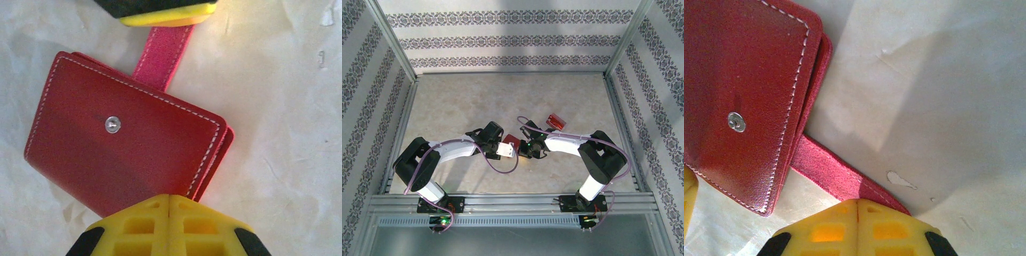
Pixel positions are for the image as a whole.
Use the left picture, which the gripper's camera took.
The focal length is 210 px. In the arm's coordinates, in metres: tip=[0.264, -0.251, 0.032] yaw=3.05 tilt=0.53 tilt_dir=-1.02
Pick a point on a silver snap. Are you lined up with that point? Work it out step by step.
Silver snap: pixel (112, 124)
Where the gripper would land: (181, 192)
Gap right in the image: about -0.032 m
Gap up in the image: about 0.036 m
Image right, in the arm's axes = (cos(yaw), sin(yaw)) = (cos(3.05), sin(3.05)) = (-0.996, 0.091)
Image up, in the arm's axes = (-sin(yaw), cos(yaw)) = (-0.091, -0.996)
Move = gap right * image right + gap up * image up = -0.032 * (-0.996, 0.091) + 0.036 * (-0.091, -0.996) = (0.029, -0.039) m
New position = tip + move = (0.264, -0.251) + (0.029, -0.039) = (0.293, -0.290) m
Length of the move = sqrt(0.029^2 + (-0.039)^2) = 0.049 m
Lined up (within 0.02 m)? 0.049 >= 0.02, so no
